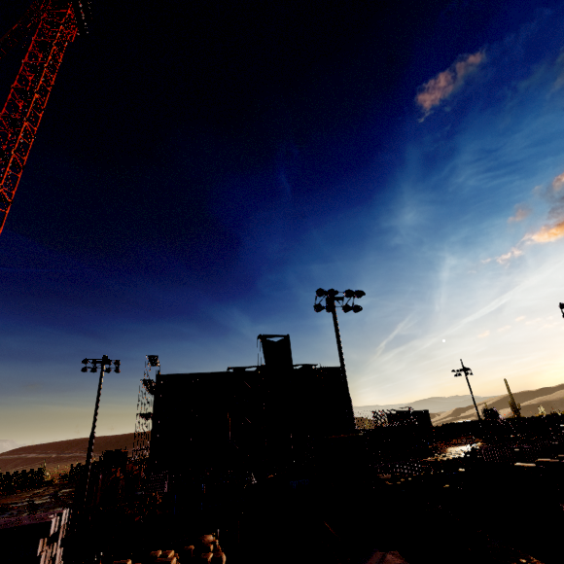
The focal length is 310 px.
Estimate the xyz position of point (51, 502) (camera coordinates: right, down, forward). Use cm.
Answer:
(-2421, 2333, 3354)

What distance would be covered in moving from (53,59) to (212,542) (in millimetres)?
60852

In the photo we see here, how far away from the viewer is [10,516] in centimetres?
2820

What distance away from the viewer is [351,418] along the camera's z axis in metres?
14.7

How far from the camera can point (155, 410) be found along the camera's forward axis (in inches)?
1381

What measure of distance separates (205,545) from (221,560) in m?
1.55

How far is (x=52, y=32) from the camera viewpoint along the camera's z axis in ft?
153

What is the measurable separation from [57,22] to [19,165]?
2524cm

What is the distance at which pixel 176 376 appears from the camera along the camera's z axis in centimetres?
3720

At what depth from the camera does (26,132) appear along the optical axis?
38.7 m

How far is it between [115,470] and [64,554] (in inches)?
402

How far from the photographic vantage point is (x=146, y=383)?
42.9 m

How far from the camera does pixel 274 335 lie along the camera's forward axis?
41947mm

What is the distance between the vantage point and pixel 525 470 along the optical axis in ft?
31.5

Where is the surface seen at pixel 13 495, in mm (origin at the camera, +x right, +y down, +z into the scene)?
(-36557, 29308, 43668)

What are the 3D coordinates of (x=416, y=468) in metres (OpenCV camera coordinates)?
(15.77, 21.73, 35.46)
